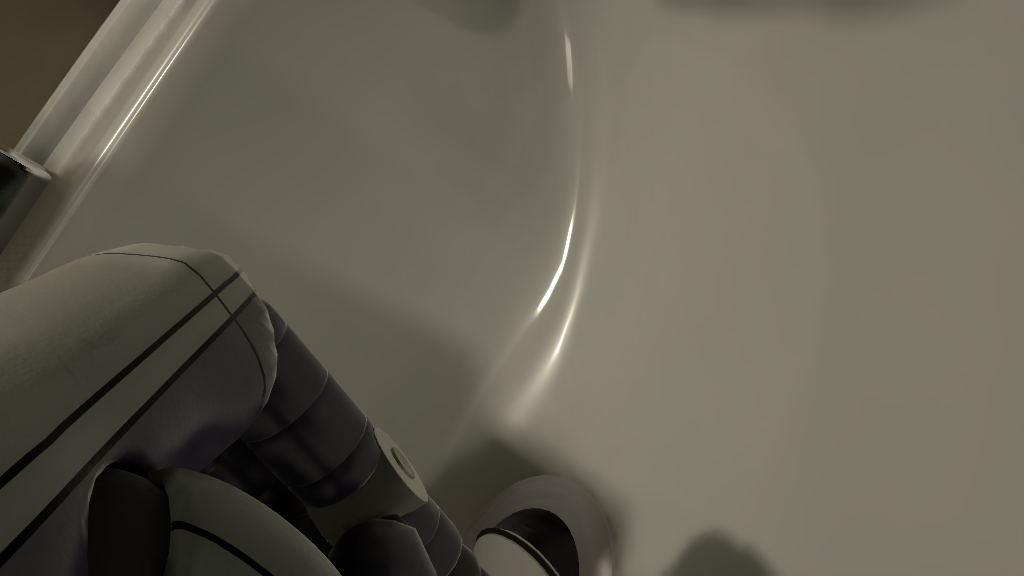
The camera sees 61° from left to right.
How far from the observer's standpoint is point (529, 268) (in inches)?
10.18

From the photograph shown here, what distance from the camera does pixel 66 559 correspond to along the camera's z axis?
67 millimetres

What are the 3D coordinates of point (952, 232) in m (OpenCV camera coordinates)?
(0.085, -0.011, 0.167)

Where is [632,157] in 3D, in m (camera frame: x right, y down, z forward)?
(0.035, -0.037, 0.248)

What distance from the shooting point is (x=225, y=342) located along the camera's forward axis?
108mm

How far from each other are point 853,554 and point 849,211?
0.07 metres

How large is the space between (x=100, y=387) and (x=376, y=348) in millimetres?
173

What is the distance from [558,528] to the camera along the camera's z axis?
23.8 centimetres

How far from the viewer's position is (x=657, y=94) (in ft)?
0.79

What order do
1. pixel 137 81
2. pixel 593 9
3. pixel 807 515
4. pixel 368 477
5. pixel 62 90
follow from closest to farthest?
pixel 368 477 < pixel 807 515 < pixel 137 81 < pixel 593 9 < pixel 62 90

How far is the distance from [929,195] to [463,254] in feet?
0.42

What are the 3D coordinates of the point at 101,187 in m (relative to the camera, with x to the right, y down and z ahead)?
(-0.105, -0.026, 0.222)

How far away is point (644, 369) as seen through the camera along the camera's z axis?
0.23m

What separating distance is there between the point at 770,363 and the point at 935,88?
6.7 centimetres

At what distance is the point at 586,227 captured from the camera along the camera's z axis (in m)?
0.26

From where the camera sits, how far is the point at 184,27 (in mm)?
224

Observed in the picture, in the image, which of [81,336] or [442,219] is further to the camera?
[442,219]

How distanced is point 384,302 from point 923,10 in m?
0.16

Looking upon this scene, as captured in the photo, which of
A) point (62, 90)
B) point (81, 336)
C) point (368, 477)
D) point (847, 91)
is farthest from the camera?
point (62, 90)

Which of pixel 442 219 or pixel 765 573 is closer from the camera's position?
pixel 765 573

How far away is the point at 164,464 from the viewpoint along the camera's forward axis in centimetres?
9.0

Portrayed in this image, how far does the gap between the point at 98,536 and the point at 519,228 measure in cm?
19.3

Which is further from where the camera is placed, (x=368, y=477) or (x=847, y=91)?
(x=847, y=91)
